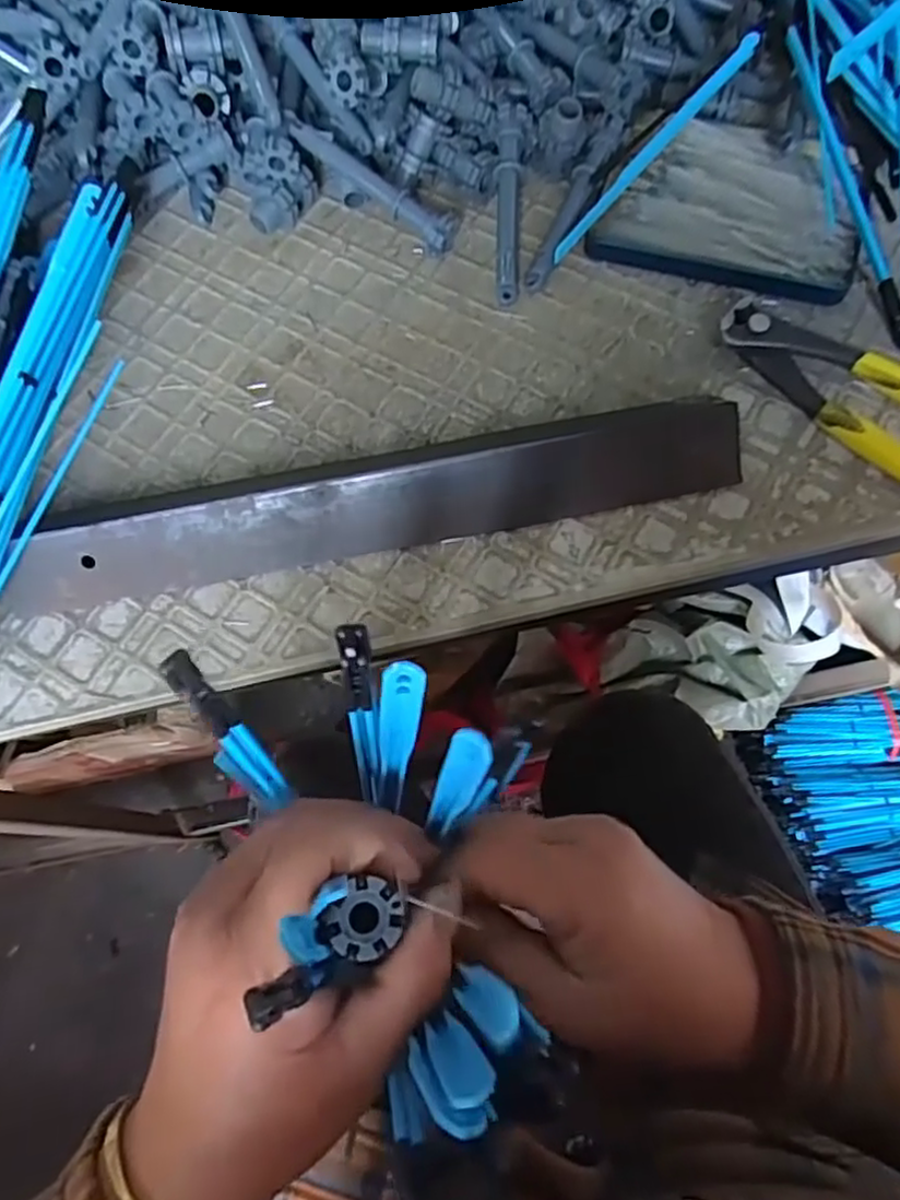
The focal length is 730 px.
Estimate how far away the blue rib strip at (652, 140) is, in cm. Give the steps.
Endpoints: (759, 30), (553, 252)
Real size ≈ 14.6 cm
Size in pixels = sqrt((759 - 553)^2 + (252 - 30)^2) = 303 px
Distance from the camera = focal length * real size / size in pixels = 730 * 14.6 / 303 = 35.2 cm
